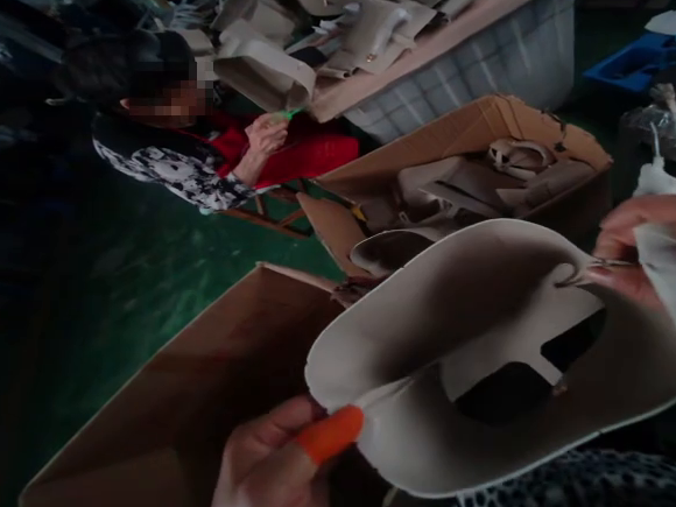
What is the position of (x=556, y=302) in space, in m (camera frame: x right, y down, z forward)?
(0.214, 0.066, 0.350)

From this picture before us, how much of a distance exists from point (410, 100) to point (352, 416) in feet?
2.959

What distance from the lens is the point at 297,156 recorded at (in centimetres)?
103.3

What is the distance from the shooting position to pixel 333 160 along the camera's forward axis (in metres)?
0.961

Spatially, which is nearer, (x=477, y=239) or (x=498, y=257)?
(x=477, y=239)

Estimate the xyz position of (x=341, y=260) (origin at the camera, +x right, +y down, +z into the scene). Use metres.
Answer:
(0.009, 0.018, 0.853)

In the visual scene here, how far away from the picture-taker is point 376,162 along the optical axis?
1001mm

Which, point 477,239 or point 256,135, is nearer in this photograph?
point 477,239

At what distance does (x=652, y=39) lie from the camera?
80.9cm

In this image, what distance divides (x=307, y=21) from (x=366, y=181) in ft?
3.077

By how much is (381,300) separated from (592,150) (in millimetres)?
669

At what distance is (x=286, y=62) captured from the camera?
809 millimetres

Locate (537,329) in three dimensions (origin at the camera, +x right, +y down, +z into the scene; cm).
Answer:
(20.0, 10.2, 36.6)

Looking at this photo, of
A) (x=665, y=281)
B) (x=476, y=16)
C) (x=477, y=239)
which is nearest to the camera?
(x=665, y=281)

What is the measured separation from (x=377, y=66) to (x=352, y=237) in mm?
578

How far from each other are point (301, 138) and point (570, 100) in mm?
939

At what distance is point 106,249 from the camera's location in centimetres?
225.8

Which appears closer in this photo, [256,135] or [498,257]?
[498,257]

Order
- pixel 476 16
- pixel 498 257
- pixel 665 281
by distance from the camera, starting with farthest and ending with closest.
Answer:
pixel 476 16 > pixel 498 257 > pixel 665 281

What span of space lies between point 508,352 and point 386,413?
0.182 meters

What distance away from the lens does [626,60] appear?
883 mm

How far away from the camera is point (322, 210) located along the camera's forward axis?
41.37 inches

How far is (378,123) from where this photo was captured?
0.891 meters
